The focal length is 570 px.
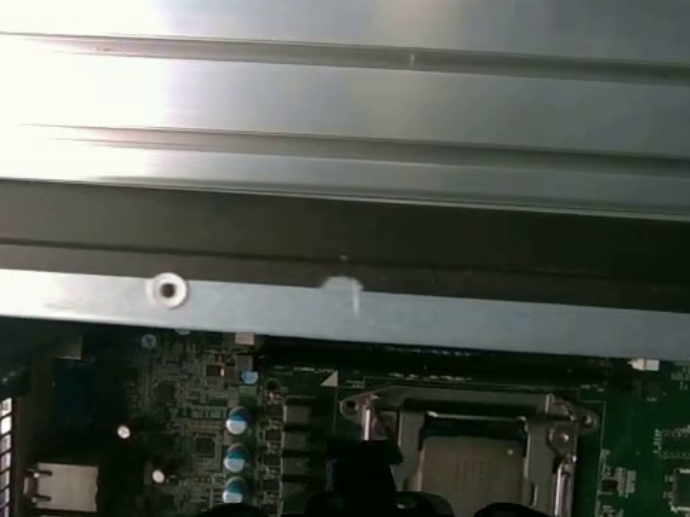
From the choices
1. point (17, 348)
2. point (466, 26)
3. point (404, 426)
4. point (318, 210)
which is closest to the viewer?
point (318, 210)

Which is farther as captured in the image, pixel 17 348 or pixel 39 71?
pixel 39 71

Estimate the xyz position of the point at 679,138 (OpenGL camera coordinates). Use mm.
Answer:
(150, 54, -255)

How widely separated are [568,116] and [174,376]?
0.671 feet

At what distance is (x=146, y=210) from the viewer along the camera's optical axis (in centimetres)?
7.4

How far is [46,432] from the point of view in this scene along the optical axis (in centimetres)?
21.0

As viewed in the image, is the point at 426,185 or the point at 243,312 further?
the point at 426,185

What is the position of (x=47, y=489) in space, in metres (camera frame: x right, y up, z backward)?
(-0.107, -0.083, -0.199)

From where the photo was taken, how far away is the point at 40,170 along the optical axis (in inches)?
9.59

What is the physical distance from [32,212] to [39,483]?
16.6 cm

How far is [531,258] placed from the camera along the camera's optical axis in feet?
0.25

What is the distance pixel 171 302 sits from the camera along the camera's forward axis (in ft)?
0.25

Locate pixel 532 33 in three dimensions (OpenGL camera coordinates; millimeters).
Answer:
(82, 99, -247)

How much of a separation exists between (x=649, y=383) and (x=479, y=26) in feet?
0.55

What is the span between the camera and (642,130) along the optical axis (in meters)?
0.25

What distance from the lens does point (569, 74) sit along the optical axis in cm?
25.0

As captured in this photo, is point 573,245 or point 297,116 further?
point 297,116

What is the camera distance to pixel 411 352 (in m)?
0.23

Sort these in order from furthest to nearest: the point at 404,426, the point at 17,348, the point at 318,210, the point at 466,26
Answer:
the point at 466,26, the point at 404,426, the point at 17,348, the point at 318,210

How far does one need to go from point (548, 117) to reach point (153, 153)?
6.99 inches

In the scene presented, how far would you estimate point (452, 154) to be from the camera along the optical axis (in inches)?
10.04

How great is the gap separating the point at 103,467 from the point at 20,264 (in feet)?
0.52

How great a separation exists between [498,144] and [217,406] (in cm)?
16.7
